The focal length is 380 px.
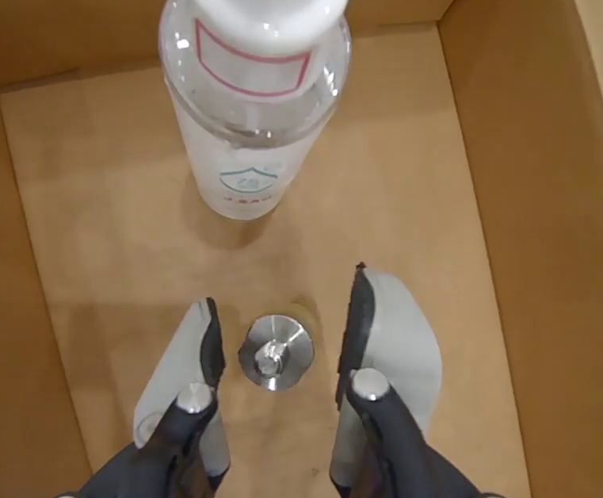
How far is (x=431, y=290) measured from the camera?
18.4 centimetres

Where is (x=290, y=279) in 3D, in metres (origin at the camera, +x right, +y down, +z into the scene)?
(-0.006, 0.014, 0.171)

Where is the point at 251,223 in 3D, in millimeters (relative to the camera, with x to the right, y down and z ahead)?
(-23, -11, 171)

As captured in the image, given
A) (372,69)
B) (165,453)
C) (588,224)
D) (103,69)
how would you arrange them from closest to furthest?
(165,453) < (588,224) < (103,69) < (372,69)

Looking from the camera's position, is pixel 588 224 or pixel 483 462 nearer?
pixel 588 224

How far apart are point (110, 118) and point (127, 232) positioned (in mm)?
49

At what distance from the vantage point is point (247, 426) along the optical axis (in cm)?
15.9

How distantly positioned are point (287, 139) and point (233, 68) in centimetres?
2.0

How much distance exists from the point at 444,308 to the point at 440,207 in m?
0.050

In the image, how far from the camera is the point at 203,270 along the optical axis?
6.50 inches

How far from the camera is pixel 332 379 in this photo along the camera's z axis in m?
0.169

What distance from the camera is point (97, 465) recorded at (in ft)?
0.488

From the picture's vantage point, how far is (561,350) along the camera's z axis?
0.159 m

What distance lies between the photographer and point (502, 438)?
0.601ft

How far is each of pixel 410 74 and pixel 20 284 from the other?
0.194m

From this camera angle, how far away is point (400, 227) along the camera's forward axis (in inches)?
7.23

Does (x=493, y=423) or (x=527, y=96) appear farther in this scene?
(x=493, y=423)

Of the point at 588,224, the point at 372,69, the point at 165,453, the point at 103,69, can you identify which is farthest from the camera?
the point at 372,69

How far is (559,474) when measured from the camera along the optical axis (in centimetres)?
16.6

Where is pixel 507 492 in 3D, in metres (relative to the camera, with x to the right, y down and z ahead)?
(0.109, 0.128, 0.181)

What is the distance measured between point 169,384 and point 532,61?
17.4cm

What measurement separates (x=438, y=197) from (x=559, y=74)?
0.067 m

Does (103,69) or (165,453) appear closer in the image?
(165,453)
